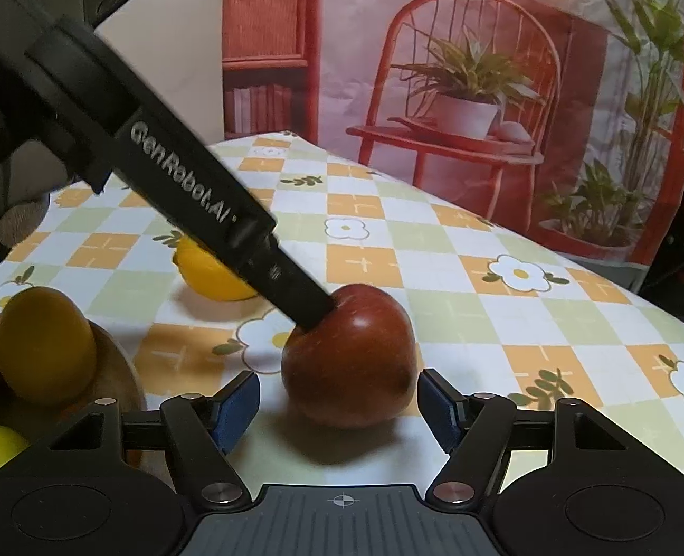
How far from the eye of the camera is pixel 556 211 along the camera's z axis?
0.88m

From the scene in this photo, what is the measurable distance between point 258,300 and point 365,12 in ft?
2.24

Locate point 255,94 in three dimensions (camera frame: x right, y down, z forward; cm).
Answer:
(-18.2, -38.6, 75.4)

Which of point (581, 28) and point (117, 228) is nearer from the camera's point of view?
point (117, 228)

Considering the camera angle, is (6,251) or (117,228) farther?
(117,228)

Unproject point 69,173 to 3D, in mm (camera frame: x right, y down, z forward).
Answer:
(-92, -36, 107)

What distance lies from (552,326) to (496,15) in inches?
28.08

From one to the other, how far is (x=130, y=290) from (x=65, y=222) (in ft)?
0.55

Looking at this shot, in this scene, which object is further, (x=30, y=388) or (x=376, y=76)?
(x=376, y=76)

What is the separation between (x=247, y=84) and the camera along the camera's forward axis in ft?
2.44

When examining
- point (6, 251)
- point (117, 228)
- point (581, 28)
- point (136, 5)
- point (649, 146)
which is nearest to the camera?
point (6, 251)

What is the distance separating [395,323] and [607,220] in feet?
3.37

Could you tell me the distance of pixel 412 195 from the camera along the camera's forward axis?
1.400ft

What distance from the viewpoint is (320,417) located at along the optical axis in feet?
0.46

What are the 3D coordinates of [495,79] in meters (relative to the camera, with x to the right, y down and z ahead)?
(0.327, -0.423, 0.717)

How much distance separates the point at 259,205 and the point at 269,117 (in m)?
0.77

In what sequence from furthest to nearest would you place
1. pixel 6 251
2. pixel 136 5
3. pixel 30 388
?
pixel 136 5 > pixel 30 388 > pixel 6 251

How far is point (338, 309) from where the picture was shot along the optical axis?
14.1cm

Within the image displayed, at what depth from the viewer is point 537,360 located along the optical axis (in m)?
0.22

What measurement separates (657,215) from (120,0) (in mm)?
1229

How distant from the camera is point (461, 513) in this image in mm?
51

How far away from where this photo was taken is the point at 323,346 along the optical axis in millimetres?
134

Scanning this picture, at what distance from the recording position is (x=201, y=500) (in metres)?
0.05
